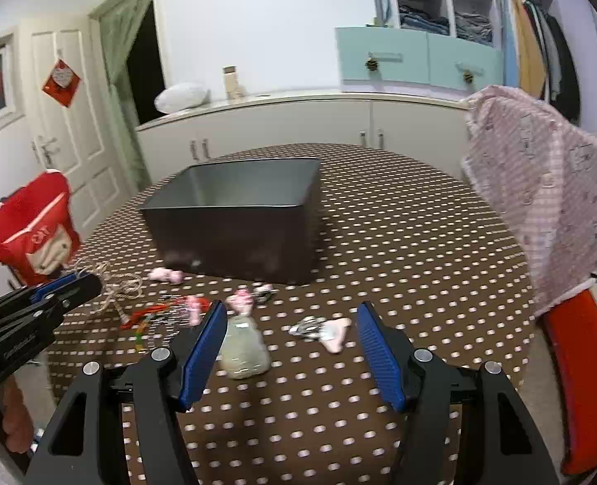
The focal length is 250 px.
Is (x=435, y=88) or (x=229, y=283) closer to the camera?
(x=229, y=283)

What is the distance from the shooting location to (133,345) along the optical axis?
0.151m

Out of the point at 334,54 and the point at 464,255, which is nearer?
the point at 464,255

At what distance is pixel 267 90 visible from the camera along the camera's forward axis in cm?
126.8

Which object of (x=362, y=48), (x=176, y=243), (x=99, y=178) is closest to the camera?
(x=176, y=243)

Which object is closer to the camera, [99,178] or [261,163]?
[261,163]

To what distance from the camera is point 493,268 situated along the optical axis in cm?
17.6

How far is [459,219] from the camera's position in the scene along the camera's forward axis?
23.8cm

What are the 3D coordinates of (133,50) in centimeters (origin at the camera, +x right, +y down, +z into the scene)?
(-142.9, -169.0, 138.5)

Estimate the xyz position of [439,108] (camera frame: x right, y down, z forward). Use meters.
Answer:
(0.535, -0.502, 0.757)

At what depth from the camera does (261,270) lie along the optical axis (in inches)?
7.55

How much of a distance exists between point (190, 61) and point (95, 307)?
1.644 m

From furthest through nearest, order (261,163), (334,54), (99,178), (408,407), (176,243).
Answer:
1. (99,178)
2. (334,54)
3. (261,163)
4. (176,243)
5. (408,407)

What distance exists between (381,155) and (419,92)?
2.323ft

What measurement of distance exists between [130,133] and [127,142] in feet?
0.401

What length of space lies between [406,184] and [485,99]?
80.6 cm

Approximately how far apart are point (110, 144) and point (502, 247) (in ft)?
8.246

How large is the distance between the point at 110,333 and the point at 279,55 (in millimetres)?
1464

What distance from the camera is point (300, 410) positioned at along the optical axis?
0.118 metres

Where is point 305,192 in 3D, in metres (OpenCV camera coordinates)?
(0.004, -0.033, 0.169)

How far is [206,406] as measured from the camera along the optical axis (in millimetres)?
119

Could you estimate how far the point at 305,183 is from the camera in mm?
181

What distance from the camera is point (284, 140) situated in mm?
982
